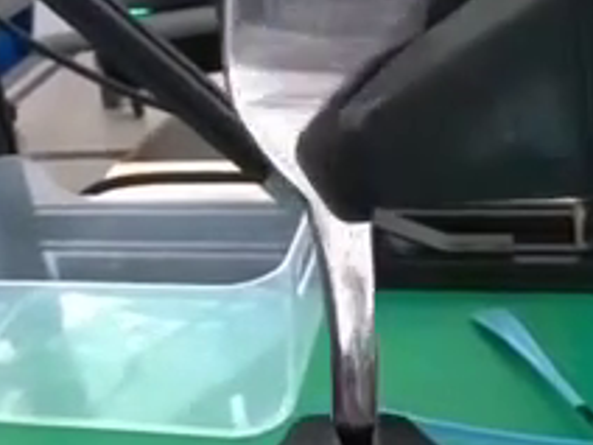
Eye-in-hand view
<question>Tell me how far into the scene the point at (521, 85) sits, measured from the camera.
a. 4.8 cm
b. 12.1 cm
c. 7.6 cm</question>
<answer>b</answer>
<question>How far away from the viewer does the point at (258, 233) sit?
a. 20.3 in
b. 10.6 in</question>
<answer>a</answer>
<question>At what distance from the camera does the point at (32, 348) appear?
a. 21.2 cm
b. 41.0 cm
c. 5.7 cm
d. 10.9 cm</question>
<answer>b</answer>
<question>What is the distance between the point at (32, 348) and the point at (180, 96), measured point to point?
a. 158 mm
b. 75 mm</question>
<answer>a</answer>
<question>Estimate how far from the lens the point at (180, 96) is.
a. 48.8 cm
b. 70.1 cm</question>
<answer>a</answer>
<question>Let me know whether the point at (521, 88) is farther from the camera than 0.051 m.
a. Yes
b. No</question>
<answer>a</answer>
